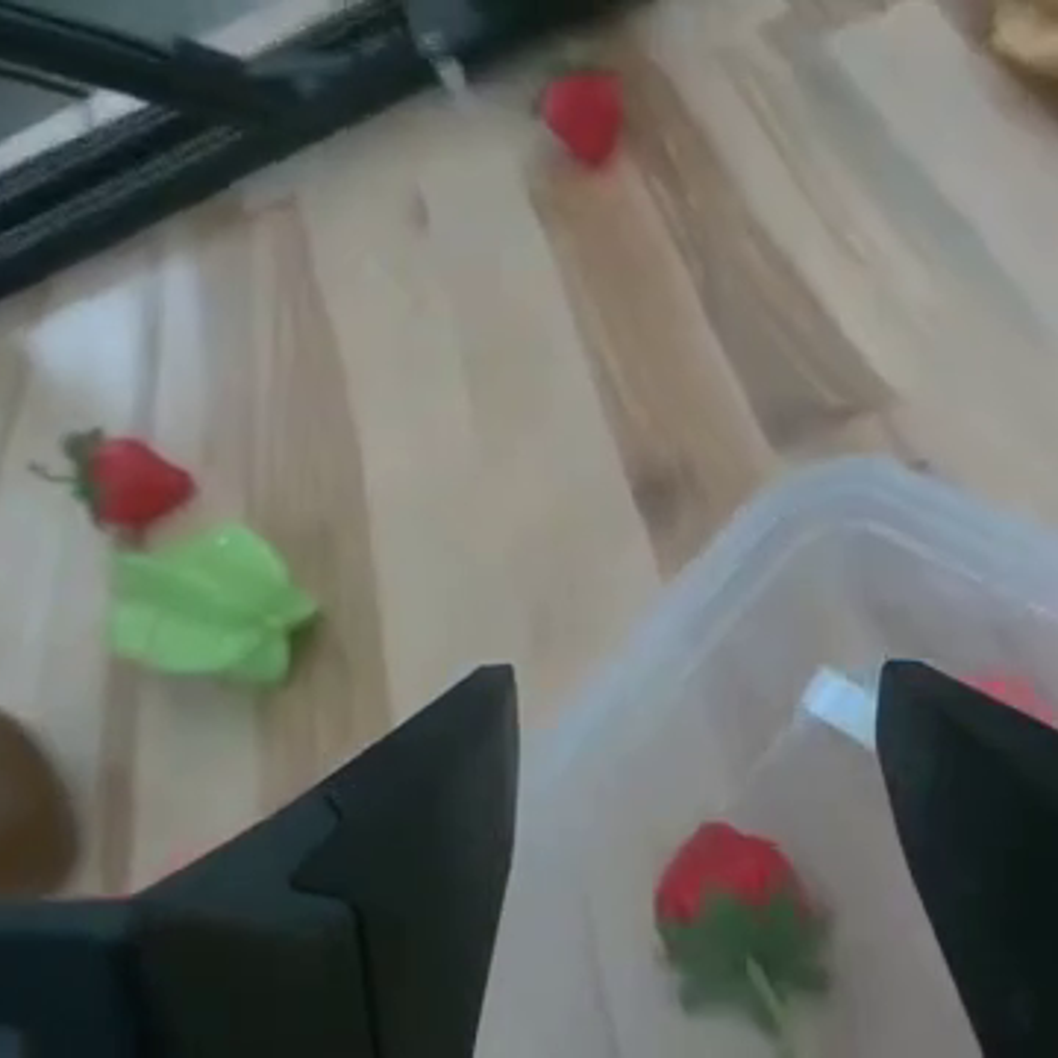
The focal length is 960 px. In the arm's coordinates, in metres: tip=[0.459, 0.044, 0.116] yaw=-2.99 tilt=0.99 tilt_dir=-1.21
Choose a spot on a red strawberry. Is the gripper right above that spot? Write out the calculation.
Red strawberry: at (583, 107)
Where the gripper would land: (834, 933)
Gap right in the picture ≈ -0.056 m
Gap up in the picture ≈ 0.308 m
Picture right, in the arm's axes = (cos(yaw), sin(yaw)) = (cos(-2.99), sin(-2.99)) = (-0.989, -0.151)
Picture up, in the arm's axes = (-sin(yaw), cos(yaw)) = (0.151, -0.989)
Move = gap right × picture right + gap up × picture up = -0.056 × (-0.989, -0.151) + 0.308 × (0.151, -0.989) = (0.102, -0.296) m
New position = tip + move = (0.459, 0.044) + (0.102, -0.296) = (0.561, -0.252) m
Distance to move = √(0.102² + (-0.296)²) = 0.313 m
Lined up (within 0.02 m)? 0.313 ≥ 0.02, so no
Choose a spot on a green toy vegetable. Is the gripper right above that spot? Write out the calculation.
Green toy vegetable: at (210, 606)
Where the gripper would land: (834, 933)
Gap right in the picture ≈ -0.163 m
Gap up in the picture ≈ 0.093 m
Picture right, in the arm's axes = (cos(yaw), sin(yaw)) = (cos(-2.99), sin(-2.99)) = (-0.989, -0.151)
Picture up, in the arm's axes = (-sin(yaw), cos(yaw)) = (0.151, -0.989)
Move = gap right × picture right + gap up × picture up = -0.163 × (-0.989, -0.151) + 0.093 × (0.151, -0.989) = (0.175, -0.067) m
New position = tip + move = (0.459, 0.044) + (0.175, -0.067) = (0.634, -0.023) m
Distance to move = √(0.175² + (-0.067)²) = 0.187 m
Lined up (within 0.02 m)? 0.187 ≥ 0.02, so no
